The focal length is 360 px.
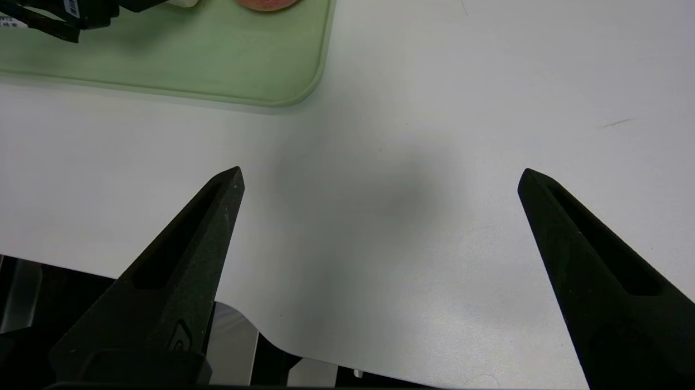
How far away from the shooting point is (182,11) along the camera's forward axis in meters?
0.280

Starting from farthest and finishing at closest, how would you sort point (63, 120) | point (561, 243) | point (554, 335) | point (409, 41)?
point (63, 120) > point (409, 41) > point (554, 335) > point (561, 243)

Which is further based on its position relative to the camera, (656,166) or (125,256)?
(125,256)

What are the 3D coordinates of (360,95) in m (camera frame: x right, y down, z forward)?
(0.009, -0.070, 0.256)

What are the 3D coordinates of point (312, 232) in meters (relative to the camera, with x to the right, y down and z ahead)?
(-0.024, 0.026, 0.253)

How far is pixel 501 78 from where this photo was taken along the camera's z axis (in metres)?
0.243

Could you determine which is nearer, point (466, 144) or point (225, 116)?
point (466, 144)

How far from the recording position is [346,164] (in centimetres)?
25.3

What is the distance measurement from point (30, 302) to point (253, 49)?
379mm

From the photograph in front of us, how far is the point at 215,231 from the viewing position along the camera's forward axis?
3.64 inches

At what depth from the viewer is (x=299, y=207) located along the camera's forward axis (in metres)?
0.256

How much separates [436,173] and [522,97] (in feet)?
0.250

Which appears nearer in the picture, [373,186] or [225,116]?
[373,186]

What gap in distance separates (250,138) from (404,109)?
113 millimetres

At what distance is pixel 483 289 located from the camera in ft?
0.764

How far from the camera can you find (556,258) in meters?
0.091

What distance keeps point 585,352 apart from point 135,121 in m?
0.311

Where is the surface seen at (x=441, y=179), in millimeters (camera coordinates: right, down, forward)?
(63, -10, 243)

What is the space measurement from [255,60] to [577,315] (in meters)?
0.256

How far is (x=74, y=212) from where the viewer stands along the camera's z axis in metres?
0.282

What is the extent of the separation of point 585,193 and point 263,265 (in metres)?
0.219

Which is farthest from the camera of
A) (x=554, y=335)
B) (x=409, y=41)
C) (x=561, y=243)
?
(x=409, y=41)

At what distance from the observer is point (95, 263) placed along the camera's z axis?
0.276m
